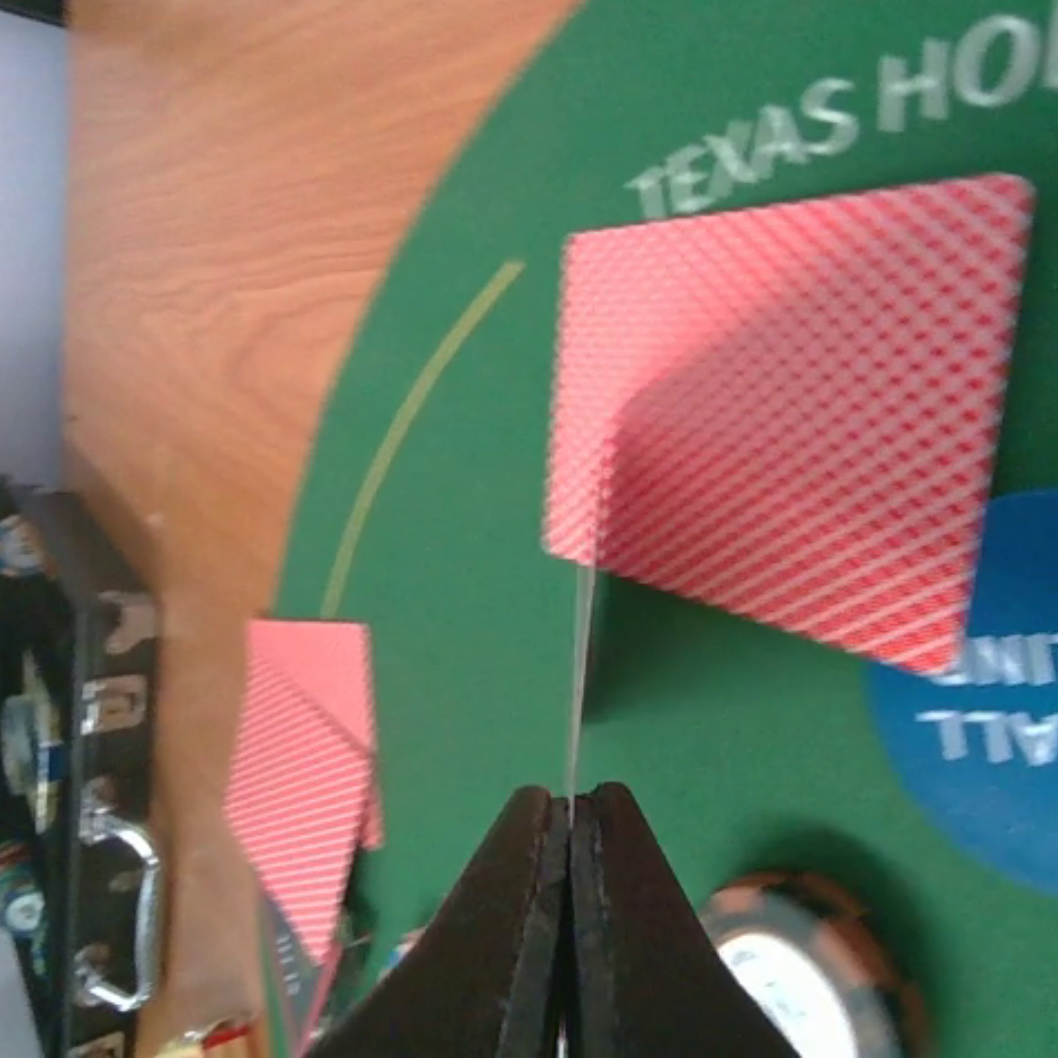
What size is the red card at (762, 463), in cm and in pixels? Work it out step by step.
True size ~ 6.3 cm
Opposite edges: (740, 614), (803, 202)
Apparent size = sqrt((803 - 740)**2 + (614 - 202)**2) = 417 px
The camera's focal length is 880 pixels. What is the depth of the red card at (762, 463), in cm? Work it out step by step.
Depth = focal length * true size / apparent size = 880 * 6.3 / 417 = 13.3 cm
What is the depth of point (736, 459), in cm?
14.0
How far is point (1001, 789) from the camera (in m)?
0.11
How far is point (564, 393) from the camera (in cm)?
17.3
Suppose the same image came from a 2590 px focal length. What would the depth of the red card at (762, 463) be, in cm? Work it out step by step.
Depth = focal length * true size / apparent size = 2590 * 6.3 / 417 = 39.1 cm
